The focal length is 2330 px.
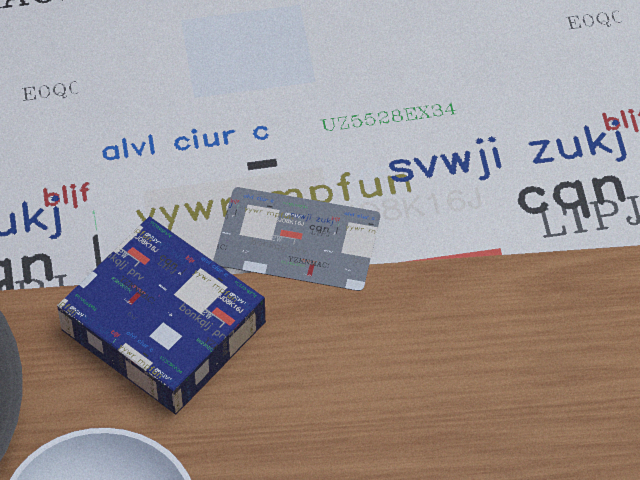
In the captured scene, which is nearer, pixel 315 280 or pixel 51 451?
pixel 51 451

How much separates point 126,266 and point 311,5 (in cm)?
23.0

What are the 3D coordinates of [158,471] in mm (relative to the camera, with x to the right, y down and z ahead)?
(-84, 120, 1212)

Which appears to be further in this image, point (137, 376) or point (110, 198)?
point (110, 198)

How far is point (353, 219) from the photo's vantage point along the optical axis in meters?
1.322

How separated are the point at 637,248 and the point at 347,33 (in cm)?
22.3

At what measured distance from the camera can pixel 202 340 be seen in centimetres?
124.7

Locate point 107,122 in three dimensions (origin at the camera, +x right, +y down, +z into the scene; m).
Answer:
(-0.124, -0.069, 1.361)

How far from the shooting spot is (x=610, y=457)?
1.240 m

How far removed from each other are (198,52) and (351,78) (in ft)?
0.305

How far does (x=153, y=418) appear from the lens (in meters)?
1.253

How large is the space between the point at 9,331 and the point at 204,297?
0.348ft

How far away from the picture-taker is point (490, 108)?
4.485 ft

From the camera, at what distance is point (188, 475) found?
119.5cm

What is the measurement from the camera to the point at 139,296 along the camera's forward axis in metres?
1.262

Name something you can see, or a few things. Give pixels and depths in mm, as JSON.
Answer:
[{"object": "box", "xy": [162, 314], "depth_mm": 1256}]

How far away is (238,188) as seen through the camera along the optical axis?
1.333 m
